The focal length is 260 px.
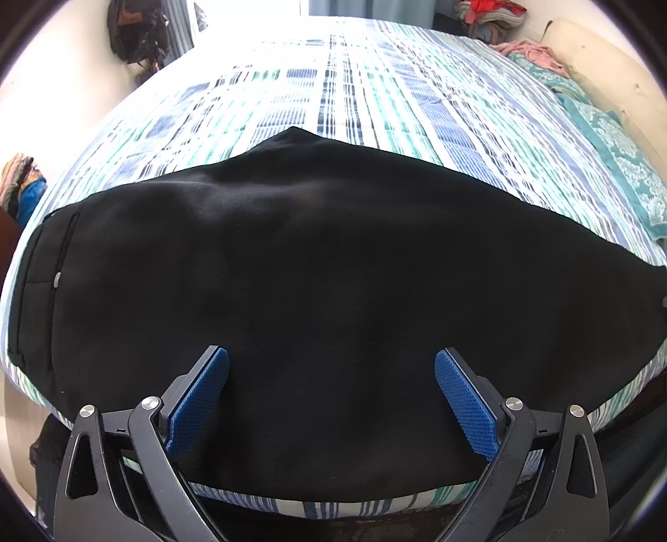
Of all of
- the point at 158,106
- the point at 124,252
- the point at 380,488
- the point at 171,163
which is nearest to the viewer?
the point at 380,488

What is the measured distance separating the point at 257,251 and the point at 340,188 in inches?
2.80

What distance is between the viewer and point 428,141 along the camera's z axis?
0.791 feet

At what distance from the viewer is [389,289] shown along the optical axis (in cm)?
14.0

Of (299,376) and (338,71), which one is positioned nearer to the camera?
(299,376)

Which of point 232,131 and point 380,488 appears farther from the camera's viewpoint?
point 232,131

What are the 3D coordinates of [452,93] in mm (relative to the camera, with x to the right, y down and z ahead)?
(226, -340, 348)

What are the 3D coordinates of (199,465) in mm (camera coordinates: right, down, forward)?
(-66, 96, 92)

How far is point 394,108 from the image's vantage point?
0.280 m

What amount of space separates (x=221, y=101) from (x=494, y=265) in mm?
408

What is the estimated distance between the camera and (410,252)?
0.497 ft

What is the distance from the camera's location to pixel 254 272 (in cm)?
14.1

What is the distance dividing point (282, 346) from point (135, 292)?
10.7 centimetres

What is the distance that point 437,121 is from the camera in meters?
0.274

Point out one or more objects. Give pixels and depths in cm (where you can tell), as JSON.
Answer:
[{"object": "dark bag", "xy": [133, 33]}, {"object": "bed", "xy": [346, 96], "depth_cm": 29.2}, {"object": "black pants", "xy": [317, 292], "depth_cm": 13.7}]

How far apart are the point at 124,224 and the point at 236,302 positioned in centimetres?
13.5

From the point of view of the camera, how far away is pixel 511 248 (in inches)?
6.28

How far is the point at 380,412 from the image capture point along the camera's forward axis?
4.36 inches
